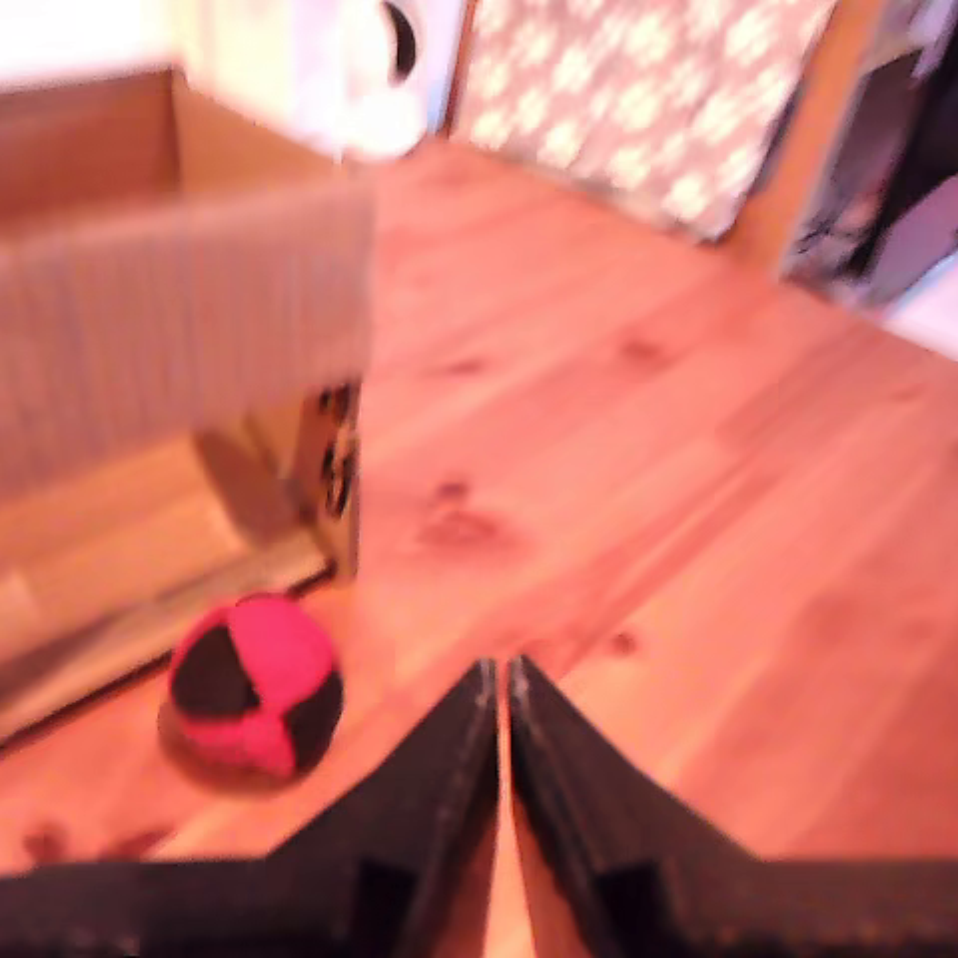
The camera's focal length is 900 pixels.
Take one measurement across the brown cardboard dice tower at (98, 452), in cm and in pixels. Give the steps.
Actual size ≈ 20.0 cm
Edges: (98, 82), (98, 689)
Apparent size = 689 − 82 = 607 px
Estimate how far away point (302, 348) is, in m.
0.275
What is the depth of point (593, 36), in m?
0.677
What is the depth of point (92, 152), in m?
0.302
